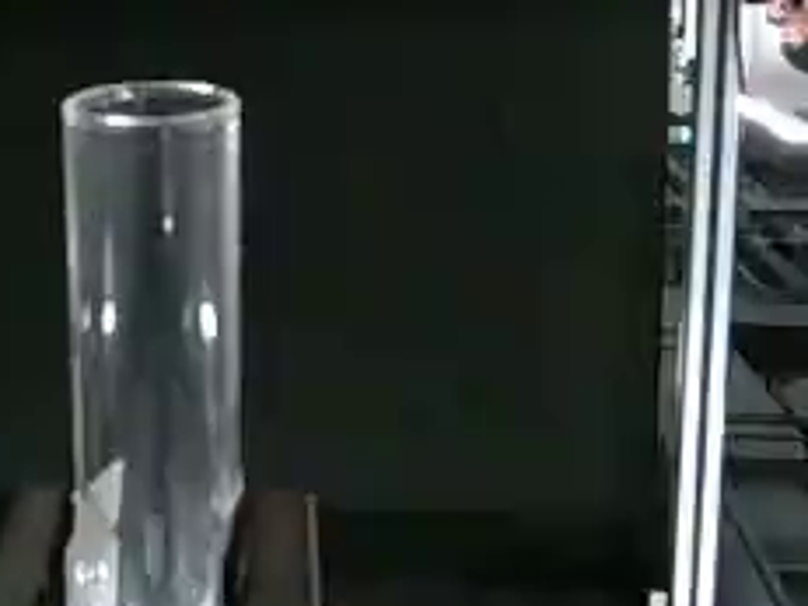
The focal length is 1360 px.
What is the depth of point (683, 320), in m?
1.333
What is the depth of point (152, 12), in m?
1.414
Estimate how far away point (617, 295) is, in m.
1.389
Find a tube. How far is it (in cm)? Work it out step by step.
Pixel: (152, 148)
Opposite edges: (78, 509), (236, 509)
Size in the image = 236 - 78 = 158 px
True size ≈ 1.7 cm
Depth = focal length × true size / size in the image = 1360 × 1.7 / 158 = 14.6 cm
